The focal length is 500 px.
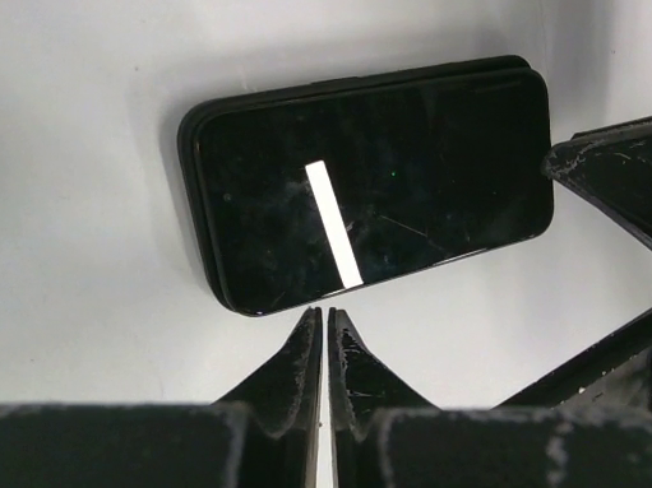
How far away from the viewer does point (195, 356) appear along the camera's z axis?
183 mm

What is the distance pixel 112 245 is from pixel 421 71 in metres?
0.13

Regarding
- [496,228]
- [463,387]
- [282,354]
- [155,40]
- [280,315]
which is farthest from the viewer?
[463,387]

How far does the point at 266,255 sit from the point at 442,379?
117 millimetres

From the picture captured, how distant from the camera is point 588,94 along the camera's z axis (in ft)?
0.78

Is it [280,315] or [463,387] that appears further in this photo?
[463,387]

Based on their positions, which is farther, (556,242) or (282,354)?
(556,242)

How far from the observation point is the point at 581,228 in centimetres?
25.8

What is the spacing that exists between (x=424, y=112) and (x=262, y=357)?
0.373 ft

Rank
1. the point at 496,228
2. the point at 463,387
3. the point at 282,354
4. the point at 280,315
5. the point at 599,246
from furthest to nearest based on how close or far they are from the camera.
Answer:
the point at 599,246 → the point at 463,387 → the point at 496,228 → the point at 280,315 → the point at 282,354

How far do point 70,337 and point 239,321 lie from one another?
2.25 inches

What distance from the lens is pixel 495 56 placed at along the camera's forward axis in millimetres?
206

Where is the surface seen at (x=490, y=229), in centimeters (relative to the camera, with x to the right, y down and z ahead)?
(7.3, -0.7, 22.1)

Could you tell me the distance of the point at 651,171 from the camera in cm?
17.6

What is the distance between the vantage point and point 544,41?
8.59 inches

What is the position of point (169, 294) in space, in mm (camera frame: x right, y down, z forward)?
(-56, 18, 174)

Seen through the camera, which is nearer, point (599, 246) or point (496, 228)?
point (496, 228)

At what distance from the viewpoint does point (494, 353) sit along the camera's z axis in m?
0.25

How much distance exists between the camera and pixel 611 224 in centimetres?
26.9

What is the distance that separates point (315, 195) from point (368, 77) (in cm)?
4.7

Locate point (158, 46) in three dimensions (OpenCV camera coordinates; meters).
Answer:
(-0.052, -0.061, 0.155)

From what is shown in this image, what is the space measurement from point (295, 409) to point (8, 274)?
12.1 centimetres

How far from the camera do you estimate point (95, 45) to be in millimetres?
148
